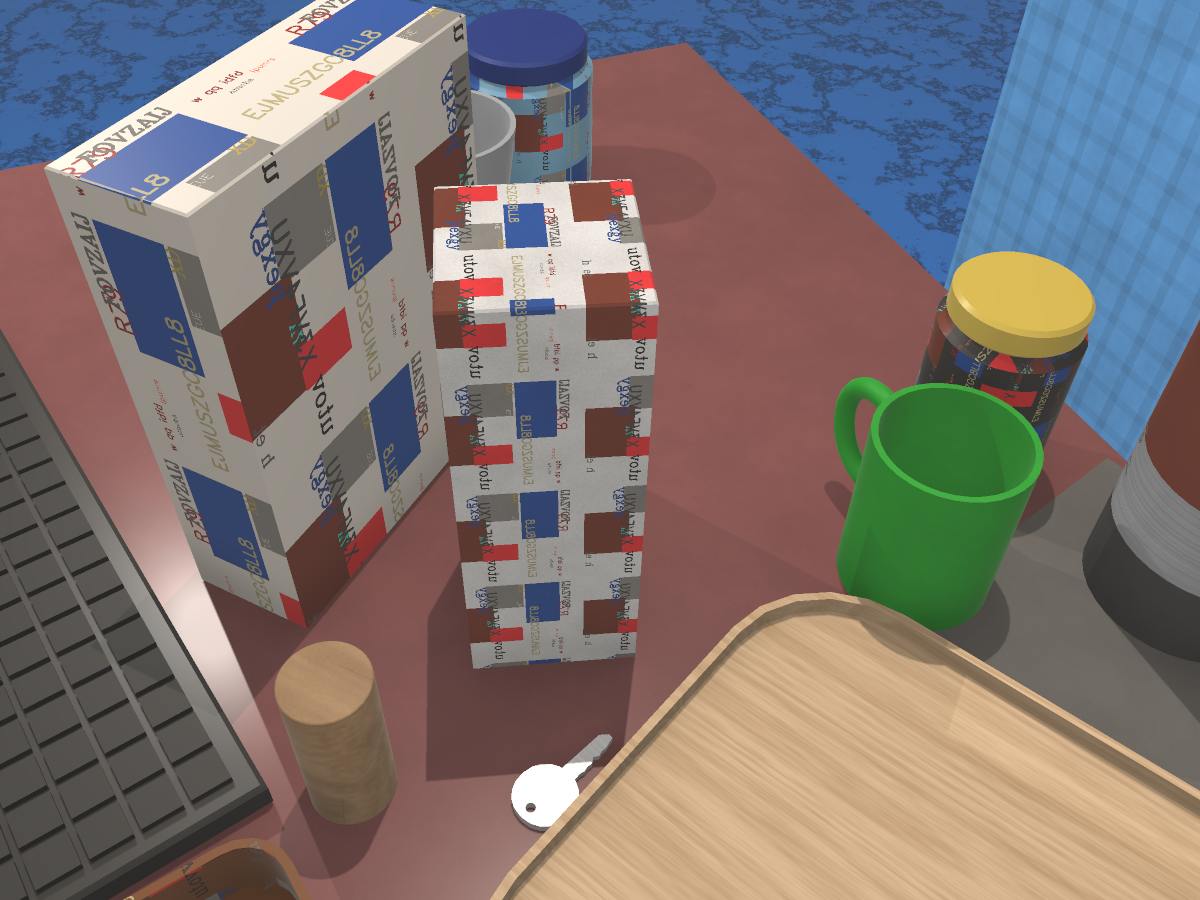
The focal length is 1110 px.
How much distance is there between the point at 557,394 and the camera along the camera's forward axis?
368 millimetres

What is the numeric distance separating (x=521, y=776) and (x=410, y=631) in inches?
3.48

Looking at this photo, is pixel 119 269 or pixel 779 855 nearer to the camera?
pixel 119 269

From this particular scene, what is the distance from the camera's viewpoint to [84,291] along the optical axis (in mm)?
656

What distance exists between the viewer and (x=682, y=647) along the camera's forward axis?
0.487m

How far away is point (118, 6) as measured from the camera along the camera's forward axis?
2346 millimetres

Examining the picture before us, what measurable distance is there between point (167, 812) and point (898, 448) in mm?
337

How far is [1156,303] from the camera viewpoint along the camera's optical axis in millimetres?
985

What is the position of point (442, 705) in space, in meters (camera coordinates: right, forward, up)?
(-0.066, 0.464, -0.107)

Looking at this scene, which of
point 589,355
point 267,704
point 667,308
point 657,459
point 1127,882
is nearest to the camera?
point 589,355

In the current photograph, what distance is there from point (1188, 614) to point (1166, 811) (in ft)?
0.277

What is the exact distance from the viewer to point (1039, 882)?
0.412 meters

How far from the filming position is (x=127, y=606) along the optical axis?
47.6 cm

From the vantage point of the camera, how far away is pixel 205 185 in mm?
349

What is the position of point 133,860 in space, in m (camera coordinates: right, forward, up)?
(-0.168, 0.402, -0.148)

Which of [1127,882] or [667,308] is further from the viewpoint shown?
[667,308]

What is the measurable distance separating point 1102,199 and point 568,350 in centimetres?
82.7
